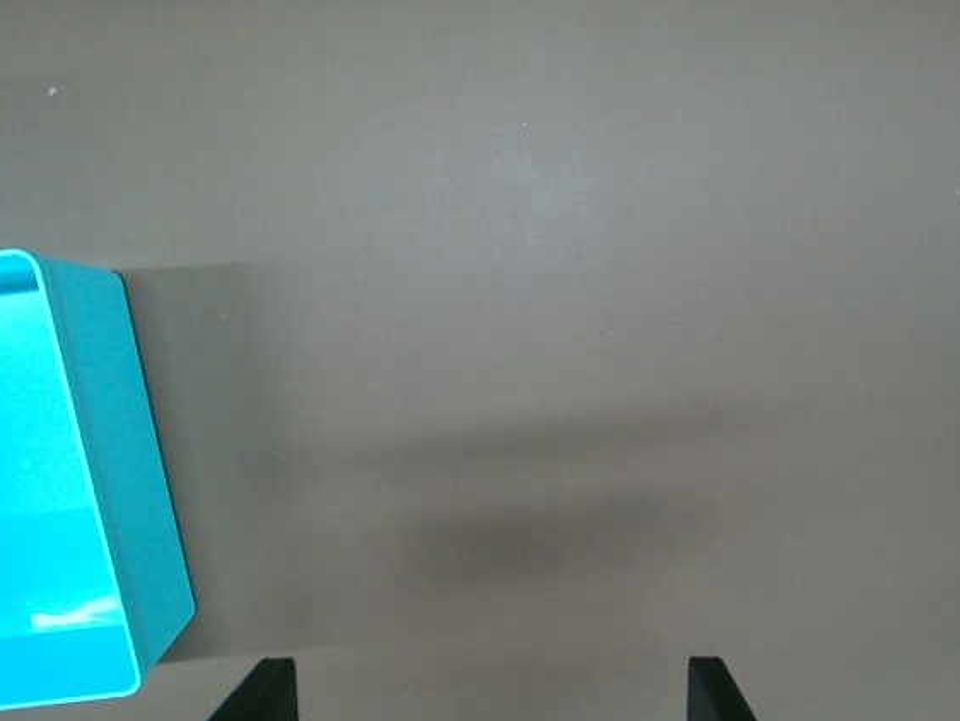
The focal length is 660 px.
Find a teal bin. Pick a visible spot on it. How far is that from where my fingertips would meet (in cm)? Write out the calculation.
Where the fingertips would meet: at (495, 667), depth ≈ 16.4 cm
Teal bin: at (89, 597), depth ≈ 57.8 cm
Forward = object depth − fingertip depth = 57.8 − 16.4 = 41.4 cm
Right of the fingertips ≈ -38.3 cm
Down from the fingertips ≈ 9.6 cm
Distance = √(forward² + right² + down²) = √(41.4² + (-38.3)² + 9.6²) = 57.2 cm
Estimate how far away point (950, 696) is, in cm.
59.7
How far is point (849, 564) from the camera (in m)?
0.572
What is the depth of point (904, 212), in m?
0.514
